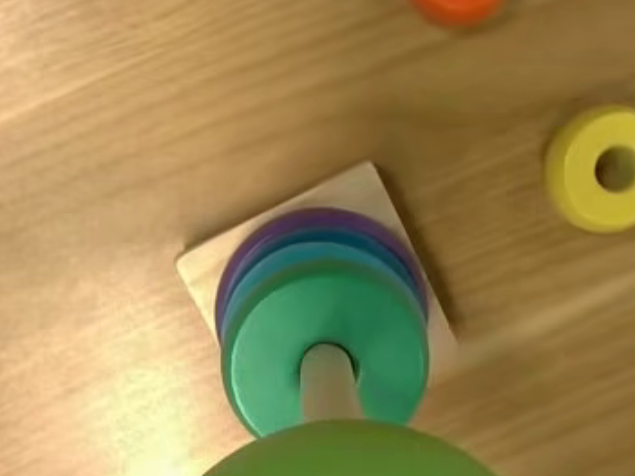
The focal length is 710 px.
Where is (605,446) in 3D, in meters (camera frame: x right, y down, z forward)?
(0.127, 0.092, 0.302)

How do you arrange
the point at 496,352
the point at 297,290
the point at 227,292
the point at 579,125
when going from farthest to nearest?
the point at 496,352 → the point at 579,125 → the point at 227,292 → the point at 297,290

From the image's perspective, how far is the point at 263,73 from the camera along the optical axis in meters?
0.280

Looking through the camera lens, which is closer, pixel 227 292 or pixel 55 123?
pixel 227 292

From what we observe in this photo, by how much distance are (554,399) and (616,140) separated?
0.366 feet

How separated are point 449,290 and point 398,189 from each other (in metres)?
0.047

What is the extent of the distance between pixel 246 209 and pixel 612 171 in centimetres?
14.6

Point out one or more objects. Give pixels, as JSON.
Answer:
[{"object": "peg", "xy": [330, 388]}, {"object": "dark green ring", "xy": [386, 341]}]

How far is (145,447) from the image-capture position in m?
0.295

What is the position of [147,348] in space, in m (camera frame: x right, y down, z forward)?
(-0.070, 0.046, 0.291)

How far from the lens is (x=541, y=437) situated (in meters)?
0.301

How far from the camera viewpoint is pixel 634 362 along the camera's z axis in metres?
0.298

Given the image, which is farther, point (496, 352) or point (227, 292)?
point (496, 352)

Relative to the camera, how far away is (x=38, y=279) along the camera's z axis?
286mm

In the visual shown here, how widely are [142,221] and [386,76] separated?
0.367ft

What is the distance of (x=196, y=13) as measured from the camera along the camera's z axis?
0.908ft

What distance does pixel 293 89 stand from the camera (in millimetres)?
281

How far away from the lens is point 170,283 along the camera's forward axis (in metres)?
0.288
